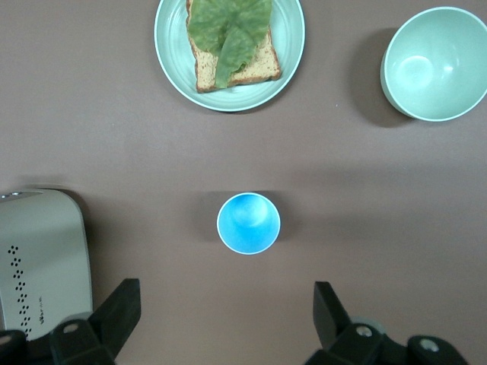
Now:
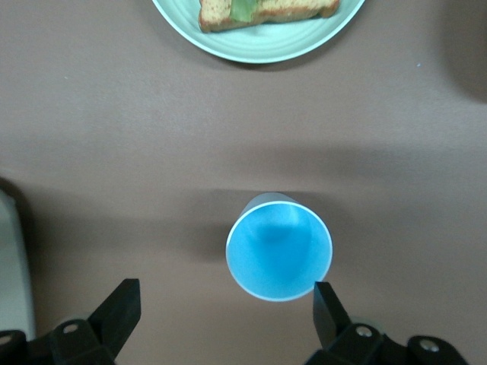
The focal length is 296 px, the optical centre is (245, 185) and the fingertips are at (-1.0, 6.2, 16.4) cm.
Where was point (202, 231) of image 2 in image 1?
[204, 220]
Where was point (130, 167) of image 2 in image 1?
[155, 180]
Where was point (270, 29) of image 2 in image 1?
[240, 88]
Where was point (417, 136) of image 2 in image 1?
[340, 150]
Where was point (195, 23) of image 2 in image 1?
[194, 88]
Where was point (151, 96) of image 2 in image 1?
[167, 133]
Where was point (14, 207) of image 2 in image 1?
[80, 211]
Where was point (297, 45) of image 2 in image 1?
[258, 97]
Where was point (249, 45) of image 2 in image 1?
[228, 99]
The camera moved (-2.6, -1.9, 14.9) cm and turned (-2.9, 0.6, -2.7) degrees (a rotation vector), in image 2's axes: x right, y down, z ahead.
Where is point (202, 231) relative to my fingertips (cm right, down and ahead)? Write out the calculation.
In image 1: (204, 220)
Lens distortion: small
With the camera's turn undone = (204, 220) rotated by (2.9, -0.6, 2.7) degrees = (200, 203)
Parallax in y = 203 - 231 = -28 px
Pixels from centre = 203 - 185 = 18 px
Depth = (focal length * move down - pixels from centre * move ahead) / parallax = (296 * (-1.9) - 18 * 14.9) / (-28) = (-562.4 - 268.2) / (-28) = -830.6 / (-28) = 29.7 cm
Right of the camera = (x - centre x) * depth / focal length = (202 - 245) * 29.7 / 296 = -4.3 cm
Down from the camera = (y - centre y) * depth / focal length = (231 - 185) * 29.7 / 296 = 4.6 cm
Offset = (right, down, depth) - fingertips = (-4.3, 4.6, 29.7) - (-1.0, 6.2, 16.4) = (-3.3, -1.6, 13.3) cm
Between the fingers? no
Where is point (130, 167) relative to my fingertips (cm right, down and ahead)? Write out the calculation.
In image 1: (155, 180)
Lens distortion: small
With the camera's turn undone = (155, 180) rotated by (2.9, -0.6, 2.7) degrees = (152, 161)
Parallax in x = 152 - 130 = 22 px
Pixels from centre = 152 - 245 = -93 px
Depth = (focal length * move right - pixels from centre * move ahead) / parallax = (296 * (-2.6) - (-93) * 14.9) / 22 = (-769.6 - (-1385.7)) / 22 = 616.1 / 22 = 28.0 cm
Right of the camera = (x - centre x) * depth / focal length = (130 - 245) * 28.0 / 296 = -10.9 cm
Down from the camera = (y - centre y) * depth / focal length = (167 - 185) * 28.0 / 296 = -1.7 cm
Offset = (right, down, depth) - fingertips = (-10.9, -1.7, 28.0) - (-1.0, 6.2, 16.4) = (-9.9, -7.9, 11.6) cm
Between the fingers? no
